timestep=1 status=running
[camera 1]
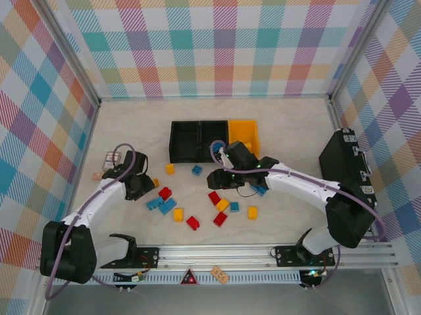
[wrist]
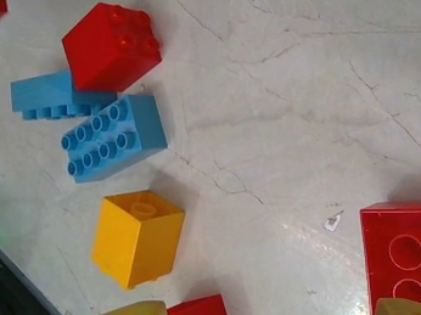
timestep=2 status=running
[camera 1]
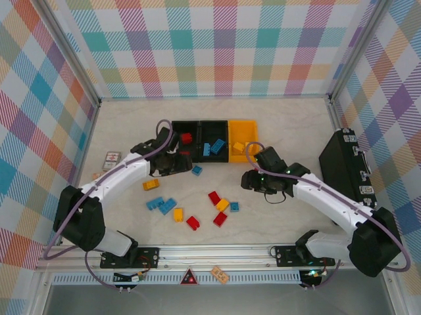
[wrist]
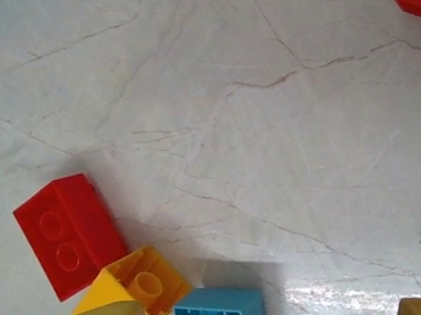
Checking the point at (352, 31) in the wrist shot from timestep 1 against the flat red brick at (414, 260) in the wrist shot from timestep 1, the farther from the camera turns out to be the point at (352, 31) in the wrist shot from timestep 1.
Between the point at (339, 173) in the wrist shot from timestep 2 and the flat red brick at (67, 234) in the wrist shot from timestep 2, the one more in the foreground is the point at (339, 173) in the wrist shot from timestep 2.
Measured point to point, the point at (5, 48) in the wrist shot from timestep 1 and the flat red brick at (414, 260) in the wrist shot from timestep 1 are 0.333 meters apart.
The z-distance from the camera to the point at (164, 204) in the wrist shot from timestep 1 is 0.266 meters.
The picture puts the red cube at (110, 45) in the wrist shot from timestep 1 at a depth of 0.247 meters.
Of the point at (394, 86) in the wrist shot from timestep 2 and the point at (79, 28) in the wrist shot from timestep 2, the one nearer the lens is the point at (394, 86) in the wrist shot from timestep 2.
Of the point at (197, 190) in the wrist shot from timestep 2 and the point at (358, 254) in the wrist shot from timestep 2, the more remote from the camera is the point at (197, 190) in the wrist shot from timestep 2.
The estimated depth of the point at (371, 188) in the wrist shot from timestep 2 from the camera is 0.174 meters.
